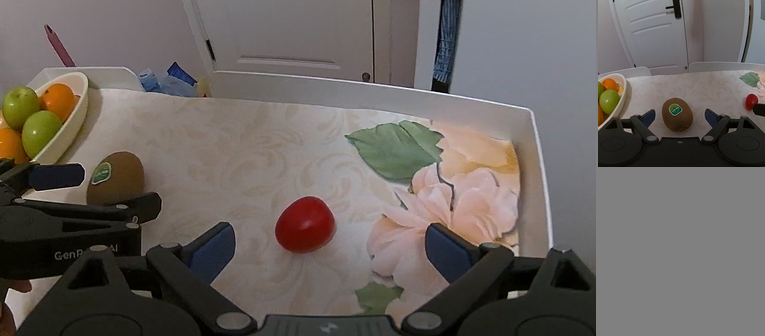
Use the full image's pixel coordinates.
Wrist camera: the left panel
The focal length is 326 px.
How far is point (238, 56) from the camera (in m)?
1.403
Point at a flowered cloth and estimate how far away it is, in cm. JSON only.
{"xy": [463, 178], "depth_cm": 20.8}
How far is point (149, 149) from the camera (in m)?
0.263
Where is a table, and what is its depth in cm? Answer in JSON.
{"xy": [215, 157], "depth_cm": 24.9}
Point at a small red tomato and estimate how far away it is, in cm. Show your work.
Pixel: (305, 224)
Edges: (276, 239), (331, 212)
Span in the image = √((331 - 276)² + (239 - 212)²) = 61 px
Physical span ≈ 3.6 cm
Distance from the camera = focal length · physical span / span in the image = 326 · 3.6 / 61 = 19.2 cm
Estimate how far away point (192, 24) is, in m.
1.300
